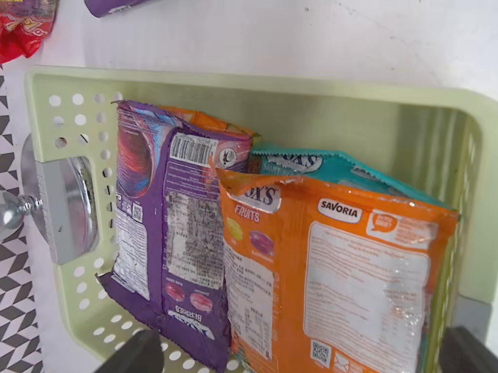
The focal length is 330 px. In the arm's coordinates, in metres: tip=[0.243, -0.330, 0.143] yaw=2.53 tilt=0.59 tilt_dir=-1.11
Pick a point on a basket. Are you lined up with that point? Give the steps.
Basket: at (438, 136)
Where the gripper would land: (356, 245)
Gap right in the picture ≈ 0.023 m
Gap up in the picture ≈ 0.040 m
Picture right, in the arm's axes = (cos(yaw), sin(yaw)) = (cos(2.53), sin(2.53)) = (-0.819, 0.574)
Picture up, in the arm's axes = (-sin(yaw), cos(yaw)) = (-0.574, -0.819)
Move = gap right × picture right + gap up × picture up = 0.023 × (-0.819, 0.574) + 0.040 × (-0.574, -0.819) = (-0.042, -0.020) m
New position = tip + move = (0.243, -0.330) + (-0.042, -0.020) = (0.201, -0.350) m
Length of the move = √((-0.042)² + (-0.020)²) = 0.047 m
Lined up (within 0.02 m)? 0.047 ≥ 0.02, so no
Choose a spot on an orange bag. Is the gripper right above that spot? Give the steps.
Orange bag: at (333, 253)
Where the gripper would land: (356, 245)
Gap right in the picture ≈ -0.010 m
Gap up in the picture ≈ -0.006 m
Picture right, in the arm's axes = (cos(yaw), sin(yaw)) = (cos(2.53), sin(2.53)) = (-0.819, 0.574)
Picture up, in the arm's axes = (-sin(yaw), cos(yaw)) = (-0.574, -0.819)
Move = gap right × picture right + gap up × picture up = -0.010 × (-0.819, 0.574) + (-0.006) × (-0.574, -0.819) = (0.012, -0.001) m
New position = tip + move = (0.243, -0.330) + (0.012, -0.001) = (0.255, -0.331) m
Length of the move = √(0.012² + (-0.001)²) = 0.012 m
Lined up (within 0.02 m)? 0.012 < 0.02, so yes
